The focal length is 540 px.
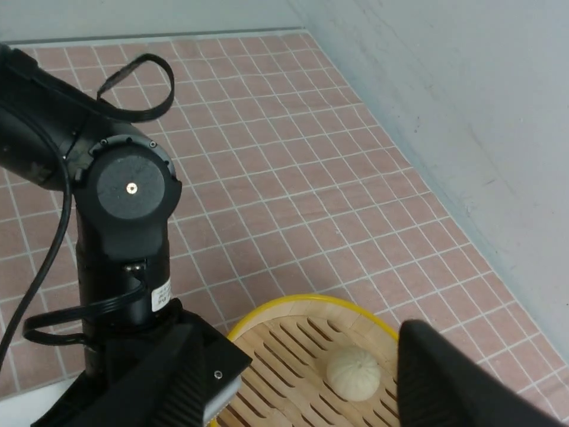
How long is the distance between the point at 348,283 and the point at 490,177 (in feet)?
0.79

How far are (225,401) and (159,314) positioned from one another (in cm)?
7.1

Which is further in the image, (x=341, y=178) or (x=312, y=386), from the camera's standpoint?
(x=341, y=178)

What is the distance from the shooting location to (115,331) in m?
0.33

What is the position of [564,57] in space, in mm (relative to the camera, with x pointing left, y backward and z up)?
(-302, -590, 169)

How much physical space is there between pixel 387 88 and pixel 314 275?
369 mm

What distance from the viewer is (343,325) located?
56.8 centimetres

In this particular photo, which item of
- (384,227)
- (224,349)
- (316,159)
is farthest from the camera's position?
(316,159)

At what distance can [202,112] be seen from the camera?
0.79m

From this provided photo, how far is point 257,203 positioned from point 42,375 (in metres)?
0.33

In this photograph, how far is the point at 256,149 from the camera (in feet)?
2.53

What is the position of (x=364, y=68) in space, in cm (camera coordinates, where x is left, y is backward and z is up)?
(-13.4, -90.6, 24.2)

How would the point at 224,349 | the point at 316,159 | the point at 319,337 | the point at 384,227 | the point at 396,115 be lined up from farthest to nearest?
the point at 396,115, the point at 316,159, the point at 384,227, the point at 319,337, the point at 224,349

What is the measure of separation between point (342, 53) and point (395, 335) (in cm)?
57.3

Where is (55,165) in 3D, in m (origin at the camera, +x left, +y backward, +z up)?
(0.123, -0.289, 0.026)

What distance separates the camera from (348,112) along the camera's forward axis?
2.919 feet

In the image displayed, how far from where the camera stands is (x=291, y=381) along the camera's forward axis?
0.52m

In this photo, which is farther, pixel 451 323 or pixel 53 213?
pixel 451 323

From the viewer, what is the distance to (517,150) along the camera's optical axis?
0.67 m

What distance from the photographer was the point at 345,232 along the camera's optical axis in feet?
2.33

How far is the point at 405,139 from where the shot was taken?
84.6 centimetres

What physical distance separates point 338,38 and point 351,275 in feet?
1.57

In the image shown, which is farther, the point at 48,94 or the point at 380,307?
the point at 380,307
